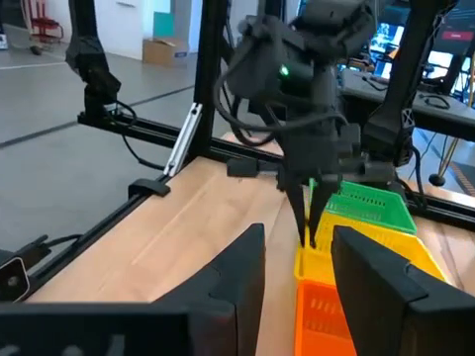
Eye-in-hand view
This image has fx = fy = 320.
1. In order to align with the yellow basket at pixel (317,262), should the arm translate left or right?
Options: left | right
right
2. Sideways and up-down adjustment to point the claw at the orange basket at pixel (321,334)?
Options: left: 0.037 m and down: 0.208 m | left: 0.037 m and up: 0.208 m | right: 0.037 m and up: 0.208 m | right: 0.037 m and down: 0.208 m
right: 0.037 m and down: 0.208 m
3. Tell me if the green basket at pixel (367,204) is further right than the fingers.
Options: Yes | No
Yes
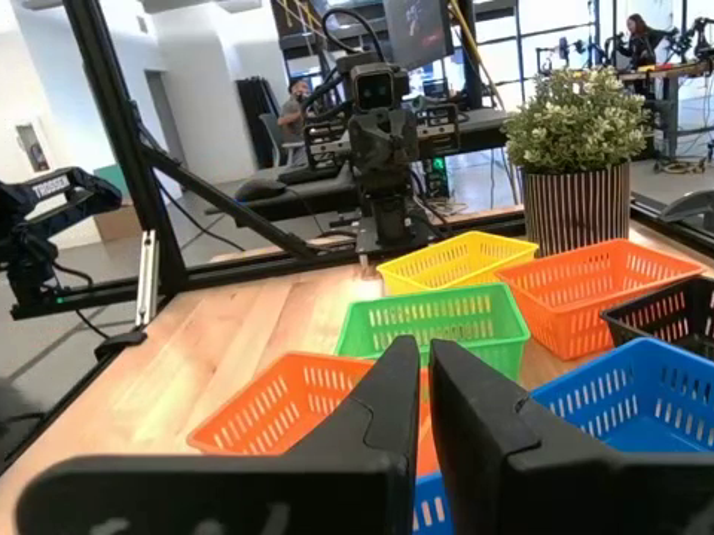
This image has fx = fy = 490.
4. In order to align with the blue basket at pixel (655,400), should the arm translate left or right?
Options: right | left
right
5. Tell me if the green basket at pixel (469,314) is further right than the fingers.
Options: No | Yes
Yes
